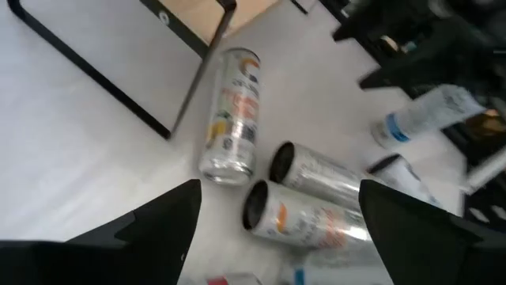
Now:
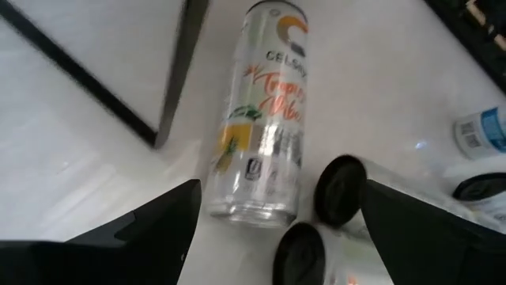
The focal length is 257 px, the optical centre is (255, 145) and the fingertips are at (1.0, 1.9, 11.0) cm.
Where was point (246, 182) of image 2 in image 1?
[223, 151]
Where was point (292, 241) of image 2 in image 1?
[254, 194]
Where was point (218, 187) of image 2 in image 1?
[208, 156]
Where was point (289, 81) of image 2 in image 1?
[247, 96]
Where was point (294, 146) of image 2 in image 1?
[250, 132]
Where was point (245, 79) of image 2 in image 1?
[221, 96]
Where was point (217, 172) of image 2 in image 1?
[207, 148]
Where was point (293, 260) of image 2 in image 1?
[254, 201]
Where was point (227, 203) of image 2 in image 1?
[212, 162]
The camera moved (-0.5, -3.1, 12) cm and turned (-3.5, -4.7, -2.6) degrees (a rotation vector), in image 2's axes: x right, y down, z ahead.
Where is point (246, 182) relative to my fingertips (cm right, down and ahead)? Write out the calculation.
Match in image 1: (223, 151)
Lens distortion: small
Corrected for the turn = (223, 151) rotated by (3.5, 4.7, 2.6) degrees = (244, 134)
Disparity in y = 134 − 182 = -48 px
Pixels from centre = 134 − 145 = -11 px
Depth = (focal length × move down − pixels from centre × move ahead) ÷ disparity = (257 × (-3.1) − (-11) × 12) ÷ (-48) = (-796.7 − (-132)) ÷ (-48) = -664.7 ÷ (-48) = 13.8 cm
Right of the camera = (x − centre x) × depth ÷ focal length = (246 − 255) × 13.8 ÷ 257 = -0.5 cm
Down from the camera = (y − centre y) × depth ÷ focal length = (182 − 145) × 13.8 ÷ 257 = 2.0 cm
Offset = (right, down, depth) − fingertips = (-0.5, 2.0, 13.8) − (1.0, 1.9, 11.0) = (-1.5, 0.1, 2.8) cm
Between the fingers? no
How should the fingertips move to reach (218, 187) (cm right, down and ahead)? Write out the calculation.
Match in image 1: (208, 156)
Lens distortion: small
Corrected for the turn = (208, 156) rotated by (3.5, 4.7, 2.6) degrees = (229, 139)
Disparity in y = 139 − 187 = -48 px
Pixels from centre = 139 − 145 = -6 px
Depth = (focal length × move down − pixels from centre × move ahead) ÷ disparity = (257 × (-3.1) − (-6) × 12) ÷ (-48) = (-796.7 − (-72)) ÷ (-48) = -724.7 ÷ (-48) = 15.1 cm
Right of the camera = (x − centre x) × depth ÷ focal length = (218 − 255) × 15.1 ÷ 257 = -2.2 cm
Down from the camera = (y − centre y) × depth ÷ focal length = (187 − 145) × 15.1 ÷ 257 = 2.5 cm
Offset = (right, down, depth) − fingertips = (-2.2, 2.5, 15.1) − (1.0, 1.9, 11.0) = (-3.2, 0.6, 4.1) cm
Between the fingers? no
